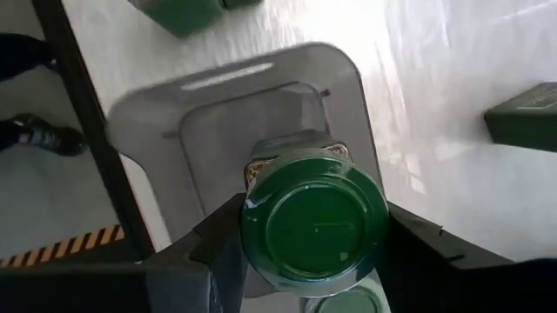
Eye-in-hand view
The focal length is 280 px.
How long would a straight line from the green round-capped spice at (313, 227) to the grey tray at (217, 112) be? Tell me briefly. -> The distance is about 172 mm.
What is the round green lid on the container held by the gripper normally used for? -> It is used to close the container and keep its contents inside.
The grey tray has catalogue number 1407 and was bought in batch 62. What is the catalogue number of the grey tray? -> Number 1407
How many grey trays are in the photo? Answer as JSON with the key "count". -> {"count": 1}
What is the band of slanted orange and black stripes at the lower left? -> It is a hazard warning marking.
